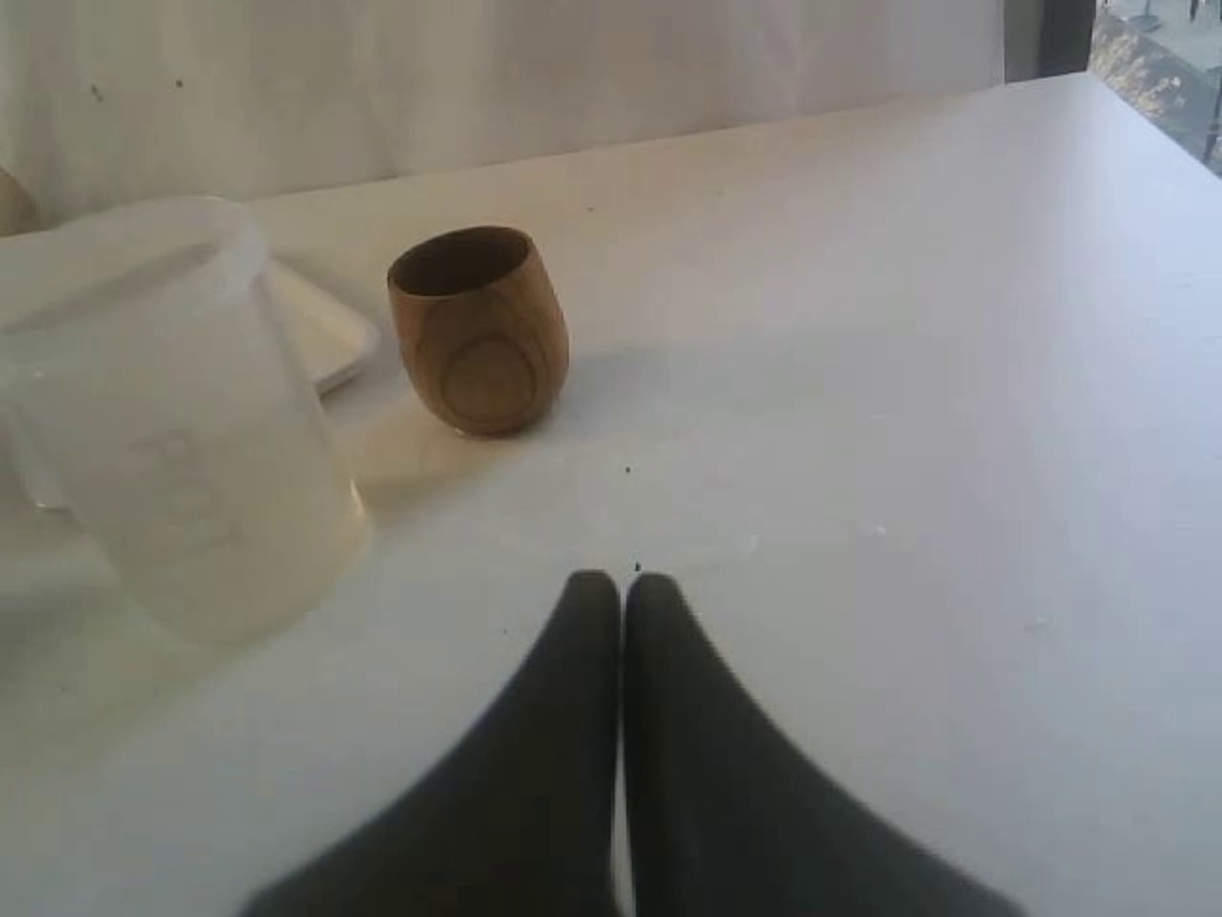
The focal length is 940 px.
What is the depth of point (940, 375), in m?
0.443
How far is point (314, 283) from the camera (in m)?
0.668
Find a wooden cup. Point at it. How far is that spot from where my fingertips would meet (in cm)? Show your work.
Where the fingertips would meet: pixel (620, 678), depth ≈ 12.0 cm
Wooden cup: pixel (472, 297), depth ≈ 41.4 cm
Ahead = object depth − fingertip depth = 41.4 − 12.0 = 29.4 cm
Right of the fingertips ≈ -6.1 cm
Down from the fingertips ≈ -8.5 cm
Total distance = √(ahead² + right² + down²) = √(29.4² + (-6.1)² + (-8.5)²) = 31.2 cm
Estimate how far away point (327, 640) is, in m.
0.376
